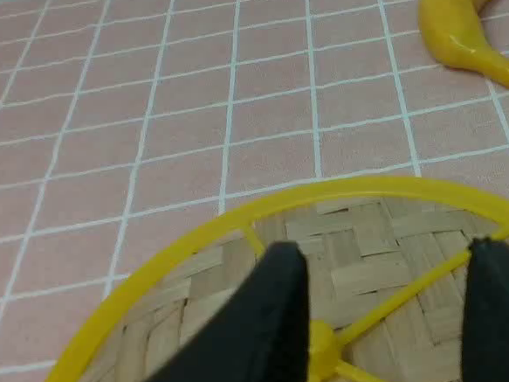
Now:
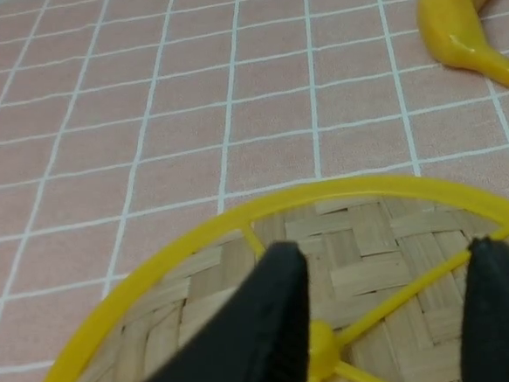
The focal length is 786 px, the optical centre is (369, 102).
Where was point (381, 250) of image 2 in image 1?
[382, 250]
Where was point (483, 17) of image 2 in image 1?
[483, 18]
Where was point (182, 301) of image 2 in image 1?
[184, 300]
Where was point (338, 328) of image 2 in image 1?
[338, 328]
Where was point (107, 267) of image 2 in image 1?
[109, 267]
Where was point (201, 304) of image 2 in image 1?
[202, 304]
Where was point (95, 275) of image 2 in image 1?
[97, 275]
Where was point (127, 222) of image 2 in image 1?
[129, 222]
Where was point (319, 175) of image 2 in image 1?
[319, 175]
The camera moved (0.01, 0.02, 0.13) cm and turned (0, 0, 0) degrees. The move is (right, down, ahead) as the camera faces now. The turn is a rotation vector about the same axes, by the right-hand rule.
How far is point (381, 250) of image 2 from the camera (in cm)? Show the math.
Match in image 1: (382, 250)
Lens distortion: small
With the camera's turn undone = (382, 250) rotated by (0, 0, 0) degrees = (382, 250)
Disparity in x = 382 − 381 = 1 px, too small to triangulate
Depth by eye ≈ 29.7 cm
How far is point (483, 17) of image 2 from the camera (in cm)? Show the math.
Match in image 1: (483, 18)
Lens distortion: small
With the camera's turn undone = (483, 18) rotated by (0, 0, 0) degrees = (483, 18)
Disparity in y = 18 − 17 = 1 px, too small to triangulate
Depth by eye ≈ 47.1 cm
